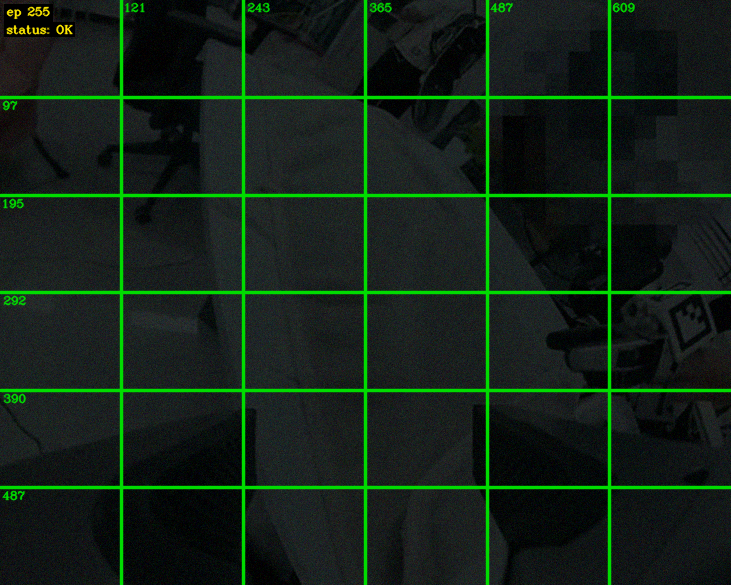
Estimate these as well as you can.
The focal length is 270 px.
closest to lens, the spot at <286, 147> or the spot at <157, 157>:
the spot at <286, 147>
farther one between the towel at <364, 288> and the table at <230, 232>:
the towel
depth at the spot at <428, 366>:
19.3 centimetres
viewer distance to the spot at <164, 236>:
86.1 centimetres
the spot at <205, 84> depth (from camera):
22.5 centimetres
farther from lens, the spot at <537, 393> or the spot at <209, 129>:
the spot at <537, 393>
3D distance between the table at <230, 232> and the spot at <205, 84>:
22.4 centimetres
